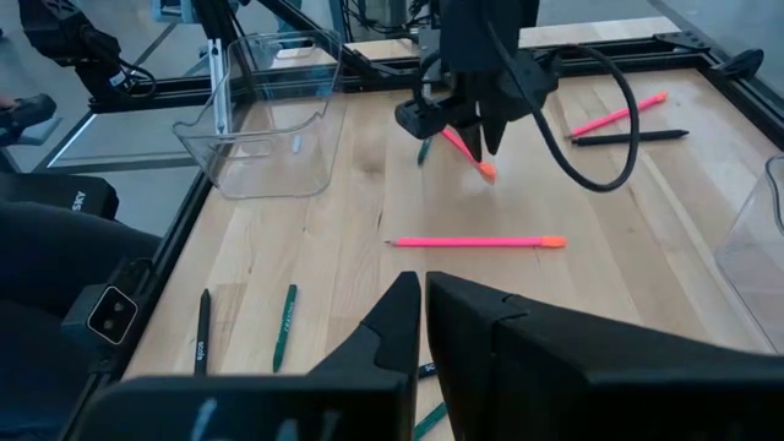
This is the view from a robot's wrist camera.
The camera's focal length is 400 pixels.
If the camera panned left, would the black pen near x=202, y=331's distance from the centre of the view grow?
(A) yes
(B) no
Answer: (B)
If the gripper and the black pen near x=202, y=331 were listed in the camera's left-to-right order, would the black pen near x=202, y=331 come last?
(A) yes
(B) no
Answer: (B)
